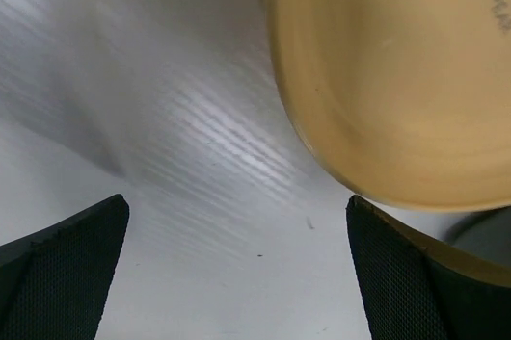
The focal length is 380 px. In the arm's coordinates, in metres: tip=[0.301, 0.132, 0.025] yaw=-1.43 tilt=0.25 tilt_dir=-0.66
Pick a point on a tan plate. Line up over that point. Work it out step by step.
Tan plate: pixel (416, 29)
Going straight down, the gripper lands at: (229, 172)
Error right in the picture ≈ 0.064 m
Error up in the picture ≈ 0.062 m
Picture right, in the arm's axes = (cos(yaw), sin(yaw)) = (cos(-1.43), sin(-1.43)) = (0.140, -0.990)
Picture up, in the arm's axes = (-sin(yaw), cos(yaw)) = (0.990, 0.140)
Move = error right × picture right + error up × picture up = 0.064 × (0.140, -0.990) + 0.062 × (0.990, 0.140) = (0.070, -0.055) m
Target = tip + move = (0.301, 0.132) + (0.070, -0.055) = (0.371, 0.077) m
Length of the move = √(0.070² + (-0.055)²) = 0.089 m
Lined up before moving (within 0.02 m)? 0.089 ≥ 0.02, so no
